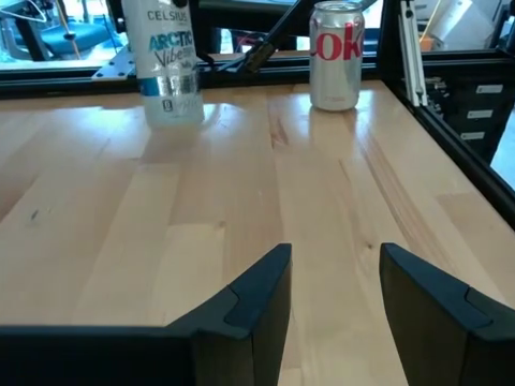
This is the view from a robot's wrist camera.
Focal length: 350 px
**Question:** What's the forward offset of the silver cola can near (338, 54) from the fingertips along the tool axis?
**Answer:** 34 centimeters

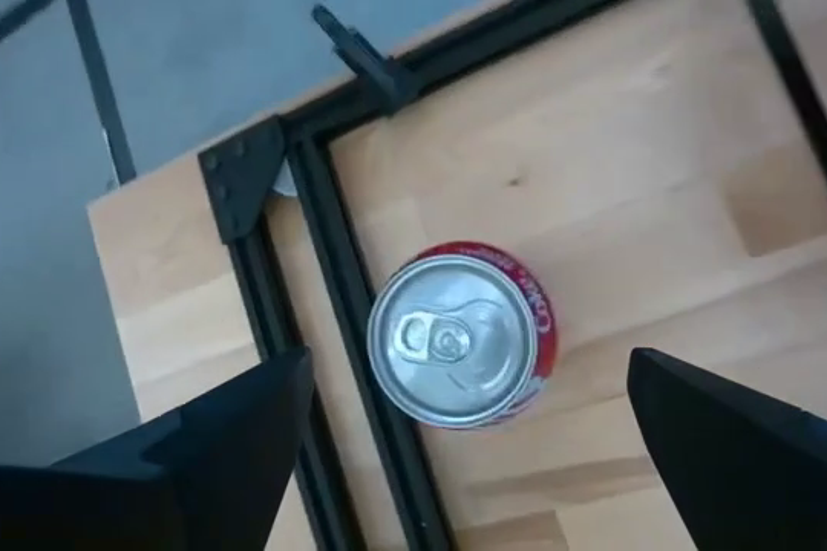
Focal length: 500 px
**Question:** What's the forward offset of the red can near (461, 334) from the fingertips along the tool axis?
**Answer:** 5 centimeters

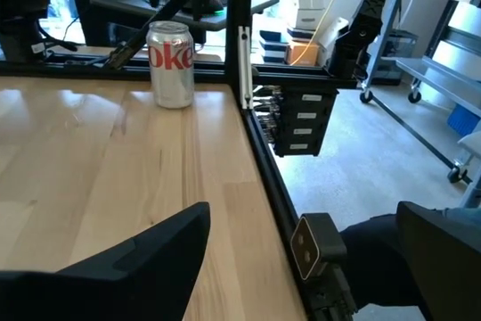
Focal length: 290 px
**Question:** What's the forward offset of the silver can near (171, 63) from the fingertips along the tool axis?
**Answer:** 35 centimeters

